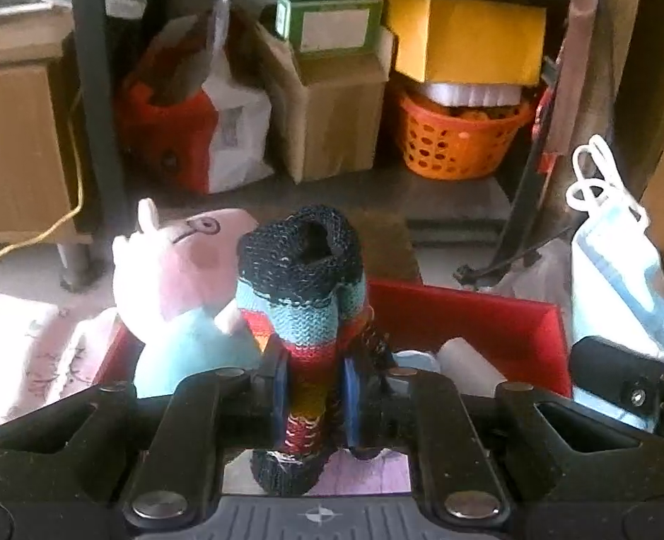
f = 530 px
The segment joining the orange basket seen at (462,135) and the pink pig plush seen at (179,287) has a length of 57.3 cm.
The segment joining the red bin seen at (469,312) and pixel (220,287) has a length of 17.6 cm.
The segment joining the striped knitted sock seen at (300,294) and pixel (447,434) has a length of 5.2 cm.
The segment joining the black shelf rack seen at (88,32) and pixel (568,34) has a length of 52.6 cm.
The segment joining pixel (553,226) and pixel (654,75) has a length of 31.0 cm.
